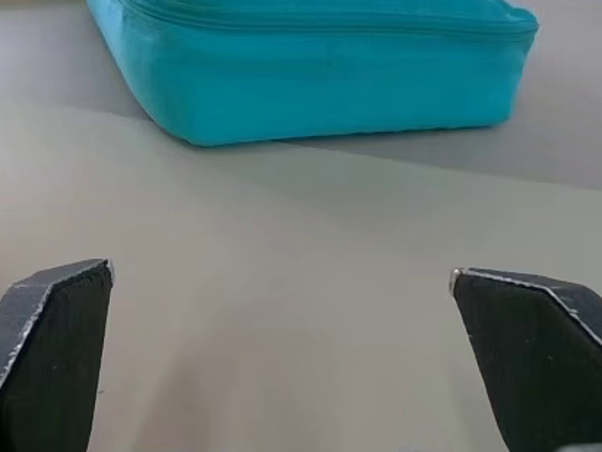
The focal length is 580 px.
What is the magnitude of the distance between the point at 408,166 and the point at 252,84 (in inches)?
2.72

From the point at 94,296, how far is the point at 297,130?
15.2 centimetres

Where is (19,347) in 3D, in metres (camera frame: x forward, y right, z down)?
(0.061, -0.031, 0.014)

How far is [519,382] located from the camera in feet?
0.282

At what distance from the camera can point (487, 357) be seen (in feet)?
0.314

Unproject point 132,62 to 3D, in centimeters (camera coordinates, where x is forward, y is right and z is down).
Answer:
(21.2, -6.3, -6.1)

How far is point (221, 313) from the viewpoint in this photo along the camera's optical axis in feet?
0.461

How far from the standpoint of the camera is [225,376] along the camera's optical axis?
0.124 m

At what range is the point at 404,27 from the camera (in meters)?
0.225

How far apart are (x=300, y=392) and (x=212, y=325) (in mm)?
27

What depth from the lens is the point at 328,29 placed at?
0.212m

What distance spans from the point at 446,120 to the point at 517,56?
39mm

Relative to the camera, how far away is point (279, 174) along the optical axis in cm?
21.2

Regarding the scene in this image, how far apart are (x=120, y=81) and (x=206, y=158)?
7.1 centimetres

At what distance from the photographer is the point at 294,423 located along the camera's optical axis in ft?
0.383

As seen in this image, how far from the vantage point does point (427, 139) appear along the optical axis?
25.4cm

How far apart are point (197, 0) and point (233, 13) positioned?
0.49 inches

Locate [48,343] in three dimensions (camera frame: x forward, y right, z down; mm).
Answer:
(67, -31, 14)
